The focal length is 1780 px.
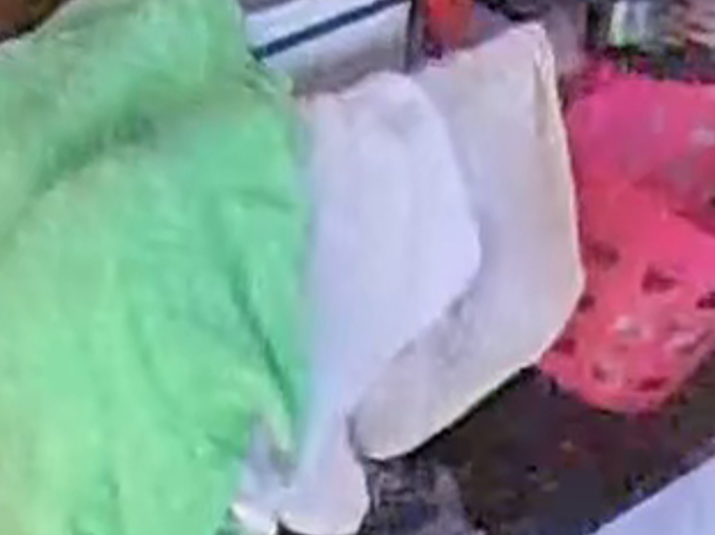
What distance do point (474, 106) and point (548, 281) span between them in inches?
3.10

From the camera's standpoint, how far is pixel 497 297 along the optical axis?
0.65 m

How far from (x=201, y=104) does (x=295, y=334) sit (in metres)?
0.08

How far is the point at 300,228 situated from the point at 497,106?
113 mm

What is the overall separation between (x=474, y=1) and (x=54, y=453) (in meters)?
0.23

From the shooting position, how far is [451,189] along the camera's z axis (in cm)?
62.0

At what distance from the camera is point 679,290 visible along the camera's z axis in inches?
30.79

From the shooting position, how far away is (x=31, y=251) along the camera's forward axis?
0.54 meters

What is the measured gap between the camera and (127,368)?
516 millimetres

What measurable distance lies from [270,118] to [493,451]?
274 mm

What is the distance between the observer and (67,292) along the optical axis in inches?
20.77

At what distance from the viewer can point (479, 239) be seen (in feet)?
2.09

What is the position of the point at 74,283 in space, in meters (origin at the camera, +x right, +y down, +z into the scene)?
(-0.083, 0.005, 0.525)

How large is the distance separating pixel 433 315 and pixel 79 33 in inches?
6.24

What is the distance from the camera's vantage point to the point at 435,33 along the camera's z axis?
0.66 metres

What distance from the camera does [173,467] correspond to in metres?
0.53

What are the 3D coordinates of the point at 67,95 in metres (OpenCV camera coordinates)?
(-0.093, -0.055, 0.573)

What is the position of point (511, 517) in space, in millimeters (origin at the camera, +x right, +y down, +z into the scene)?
(71, 115, 818)
